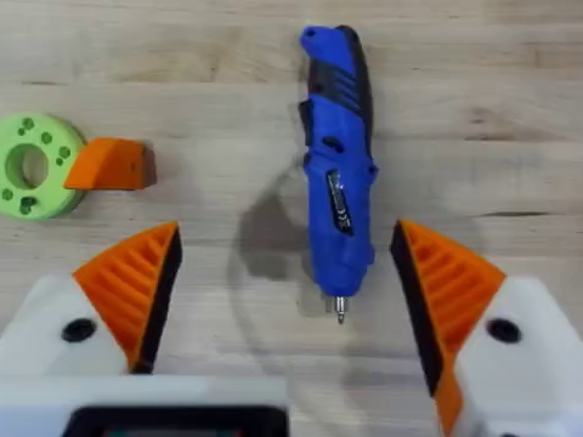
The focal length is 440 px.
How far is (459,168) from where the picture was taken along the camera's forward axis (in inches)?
14.15

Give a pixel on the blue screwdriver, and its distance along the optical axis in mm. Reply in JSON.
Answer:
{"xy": [338, 158], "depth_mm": 322}

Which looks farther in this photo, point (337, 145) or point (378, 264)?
point (378, 264)

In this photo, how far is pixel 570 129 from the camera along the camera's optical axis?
13.93 inches

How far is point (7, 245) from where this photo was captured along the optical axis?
0.381 metres

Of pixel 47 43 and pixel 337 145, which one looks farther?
pixel 47 43

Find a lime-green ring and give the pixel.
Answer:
(29, 164)

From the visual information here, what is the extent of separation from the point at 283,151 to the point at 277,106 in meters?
0.037

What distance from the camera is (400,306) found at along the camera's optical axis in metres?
0.369

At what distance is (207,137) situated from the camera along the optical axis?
367 millimetres

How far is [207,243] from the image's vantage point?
373 millimetres

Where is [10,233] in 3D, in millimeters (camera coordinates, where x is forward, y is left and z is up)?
(380, 244, -13)

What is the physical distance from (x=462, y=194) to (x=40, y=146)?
34.2cm

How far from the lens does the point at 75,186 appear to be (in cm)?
28.5

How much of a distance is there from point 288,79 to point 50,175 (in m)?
0.208

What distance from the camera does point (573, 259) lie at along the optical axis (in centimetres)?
36.0

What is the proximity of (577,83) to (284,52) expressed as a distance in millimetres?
231

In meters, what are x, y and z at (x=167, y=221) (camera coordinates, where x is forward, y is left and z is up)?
(0.374, 0.106, -0.003)
